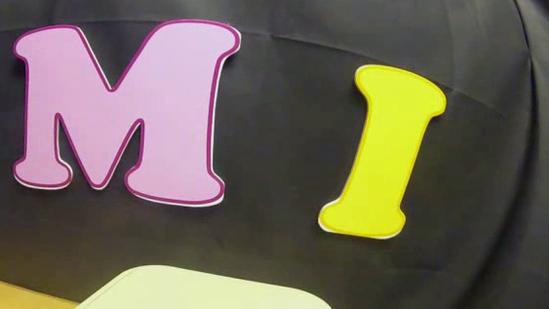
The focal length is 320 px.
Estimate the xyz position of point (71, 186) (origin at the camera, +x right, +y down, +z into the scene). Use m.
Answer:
(-0.312, 0.048, 0.412)

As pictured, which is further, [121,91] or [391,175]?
[391,175]

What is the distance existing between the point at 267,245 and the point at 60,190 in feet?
1.147

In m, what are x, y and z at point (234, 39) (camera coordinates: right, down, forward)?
(-0.043, -0.181, 0.405)

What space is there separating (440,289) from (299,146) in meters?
0.460

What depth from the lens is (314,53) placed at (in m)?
0.422

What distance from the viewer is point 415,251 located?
1.672 ft

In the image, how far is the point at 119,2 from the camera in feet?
1.229

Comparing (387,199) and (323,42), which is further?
(387,199)

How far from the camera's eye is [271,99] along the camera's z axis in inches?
16.77

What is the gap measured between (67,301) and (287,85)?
0.641 meters

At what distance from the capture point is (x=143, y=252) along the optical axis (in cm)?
45.5

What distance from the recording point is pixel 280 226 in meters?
0.468

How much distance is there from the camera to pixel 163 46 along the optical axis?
15.48 inches

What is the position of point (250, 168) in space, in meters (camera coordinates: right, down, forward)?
(-0.034, 0.022, 0.441)

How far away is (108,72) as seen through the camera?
38.9 cm

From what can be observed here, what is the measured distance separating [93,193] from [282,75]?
1.135ft

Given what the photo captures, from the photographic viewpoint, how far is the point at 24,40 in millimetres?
351

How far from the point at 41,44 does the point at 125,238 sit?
1.280 ft

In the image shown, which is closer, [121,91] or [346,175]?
[121,91]

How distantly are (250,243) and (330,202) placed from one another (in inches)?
5.65
